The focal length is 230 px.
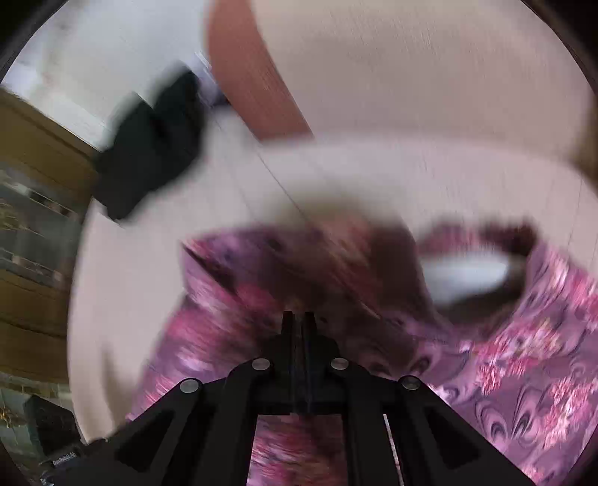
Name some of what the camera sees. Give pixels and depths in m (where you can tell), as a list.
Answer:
- dark wooden cabinet (34,233)
- purple floral garment (515,359)
- cream quilted cushion (157,262): 0.257 m

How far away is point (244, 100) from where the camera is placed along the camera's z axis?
0.192 m

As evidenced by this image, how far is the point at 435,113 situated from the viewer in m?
0.130

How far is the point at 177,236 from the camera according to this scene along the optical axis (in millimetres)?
256

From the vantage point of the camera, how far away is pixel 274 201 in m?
0.224

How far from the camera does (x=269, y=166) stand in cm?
24.3

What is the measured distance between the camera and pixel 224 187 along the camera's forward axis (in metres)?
0.254

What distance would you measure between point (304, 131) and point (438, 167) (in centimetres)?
13.3

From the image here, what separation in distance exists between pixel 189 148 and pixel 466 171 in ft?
0.949

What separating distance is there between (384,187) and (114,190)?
0.360 metres

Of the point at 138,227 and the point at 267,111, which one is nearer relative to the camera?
the point at 267,111

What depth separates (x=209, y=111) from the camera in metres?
0.218

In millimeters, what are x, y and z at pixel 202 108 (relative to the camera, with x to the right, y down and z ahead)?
(-108, -171, 210)

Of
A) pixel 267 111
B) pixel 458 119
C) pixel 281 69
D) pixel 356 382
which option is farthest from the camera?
pixel 267 111

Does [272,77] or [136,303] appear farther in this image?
[136,303]

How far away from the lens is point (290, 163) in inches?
9.15

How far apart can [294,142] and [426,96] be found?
139 mm

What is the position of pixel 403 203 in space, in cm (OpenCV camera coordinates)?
(9.2, -4.4, 17.6)
